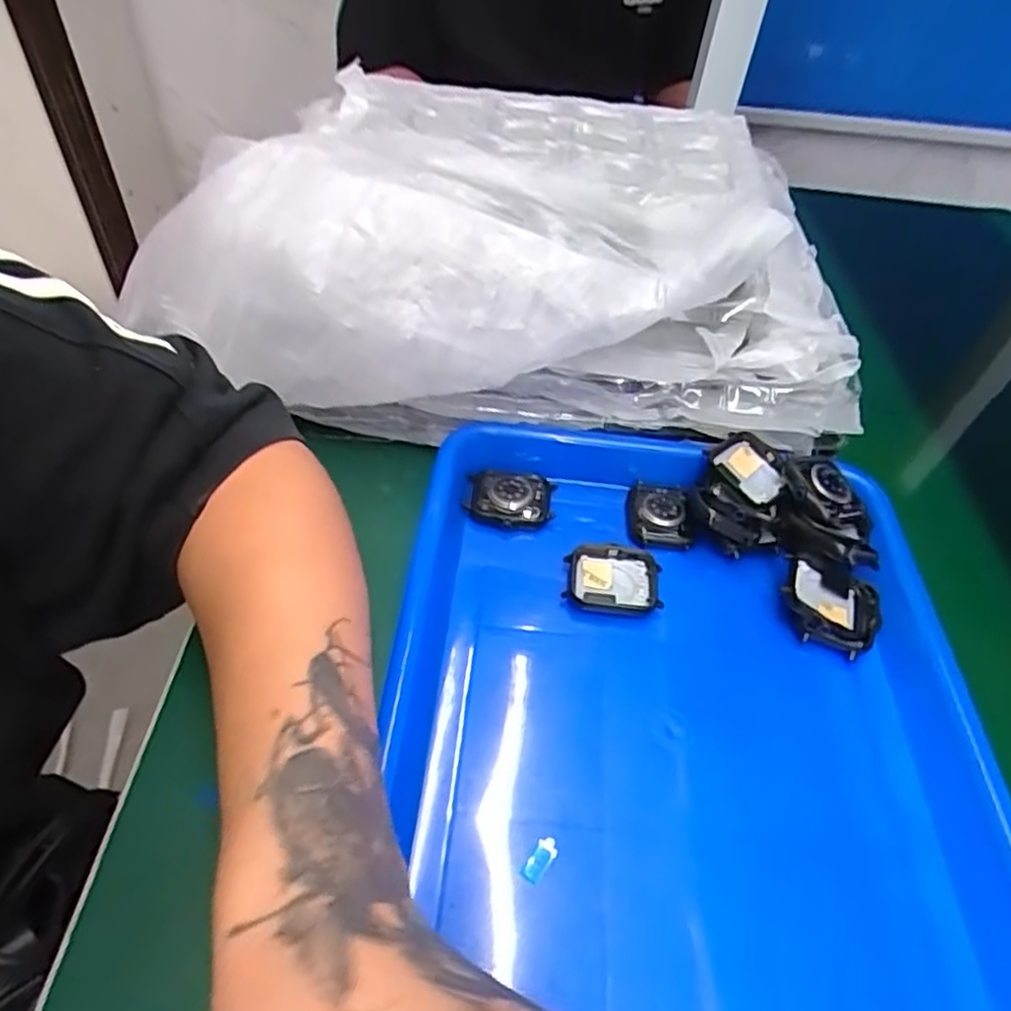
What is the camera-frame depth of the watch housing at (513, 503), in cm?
39.1
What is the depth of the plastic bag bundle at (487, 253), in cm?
40.4
